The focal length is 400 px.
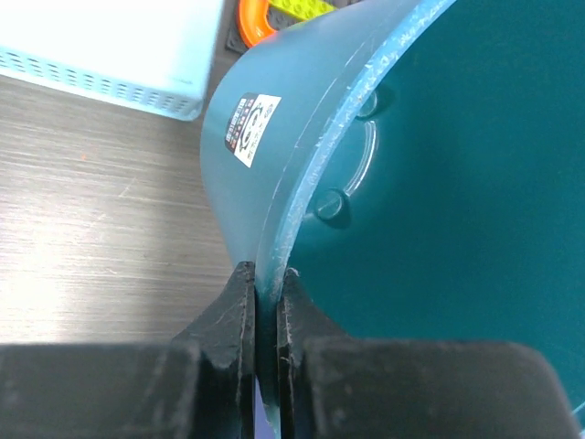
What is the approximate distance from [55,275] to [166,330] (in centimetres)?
14.0

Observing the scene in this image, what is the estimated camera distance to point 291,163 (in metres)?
0.104

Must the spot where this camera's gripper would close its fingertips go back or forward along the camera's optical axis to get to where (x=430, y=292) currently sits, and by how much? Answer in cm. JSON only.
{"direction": "forward", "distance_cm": 8.0}

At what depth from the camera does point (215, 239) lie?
19.18 inches

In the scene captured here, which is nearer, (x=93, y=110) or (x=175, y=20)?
(x=175, y=20)

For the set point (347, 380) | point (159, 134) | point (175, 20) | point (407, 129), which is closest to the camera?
point (347, 380)

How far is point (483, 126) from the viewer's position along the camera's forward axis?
21.8 cm

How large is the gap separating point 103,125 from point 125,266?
0.158 m

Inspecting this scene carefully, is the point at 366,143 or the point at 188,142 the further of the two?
the point at 188,142

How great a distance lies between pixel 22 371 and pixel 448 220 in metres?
0.235

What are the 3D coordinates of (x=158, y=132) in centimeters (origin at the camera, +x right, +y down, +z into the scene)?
(-15.3, -10.0, 44.5)

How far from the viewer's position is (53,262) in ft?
1.345

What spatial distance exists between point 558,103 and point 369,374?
0.209 meters

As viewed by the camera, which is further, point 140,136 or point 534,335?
point 140,136

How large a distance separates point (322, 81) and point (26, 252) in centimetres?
41.4

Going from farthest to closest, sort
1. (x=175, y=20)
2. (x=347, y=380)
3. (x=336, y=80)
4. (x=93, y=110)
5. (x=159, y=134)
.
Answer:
1. (x=159, y=134)
2. (x=93, y=110)
3. (x=175, y=20)
4. (x=336, y=80)
5. (x=347, y=380)

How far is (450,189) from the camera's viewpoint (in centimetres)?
23.7

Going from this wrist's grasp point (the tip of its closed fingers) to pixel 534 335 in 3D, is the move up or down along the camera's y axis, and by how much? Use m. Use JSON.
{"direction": "down", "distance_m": 0.038}

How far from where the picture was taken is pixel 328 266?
9.57 inches

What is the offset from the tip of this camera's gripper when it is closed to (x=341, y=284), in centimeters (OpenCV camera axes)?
(3.8, 1.9, 8.5)

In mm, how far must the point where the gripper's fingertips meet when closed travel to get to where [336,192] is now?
127

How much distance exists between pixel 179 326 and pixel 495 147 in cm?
39.9

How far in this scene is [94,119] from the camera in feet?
1.361

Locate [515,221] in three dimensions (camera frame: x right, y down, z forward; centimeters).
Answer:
(12.0, 0.1, 21.7)

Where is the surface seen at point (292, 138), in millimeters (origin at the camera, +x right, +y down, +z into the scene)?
(0, -23, 111)

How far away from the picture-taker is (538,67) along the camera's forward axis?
0.186 meters

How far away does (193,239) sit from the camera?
47.5 cm
